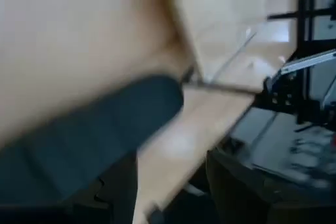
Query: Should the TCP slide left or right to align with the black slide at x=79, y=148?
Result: left
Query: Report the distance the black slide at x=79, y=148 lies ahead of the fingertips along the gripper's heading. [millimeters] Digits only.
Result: 112
